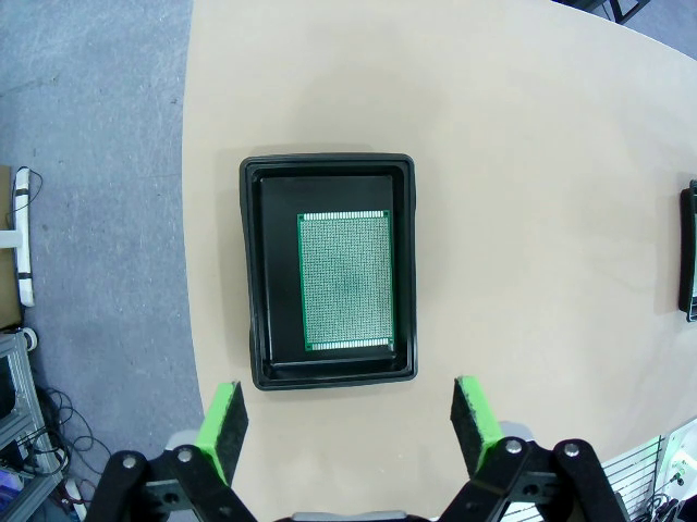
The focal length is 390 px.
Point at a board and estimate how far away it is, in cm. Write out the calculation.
Pixel: (344, 281)
Opposite edges: (343, 211), (348, 348)
Size in the image = sqrt((348 - 343)^2 + (348 - 211)^2) = 137 px
Actual size: about 12.0 cm
Distance = focal length * actual size / size in the image = 390 * 12.0 / 137 = 34.2 cm
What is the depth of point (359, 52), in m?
0.325
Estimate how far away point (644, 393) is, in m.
0.410
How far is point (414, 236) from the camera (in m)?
0.316
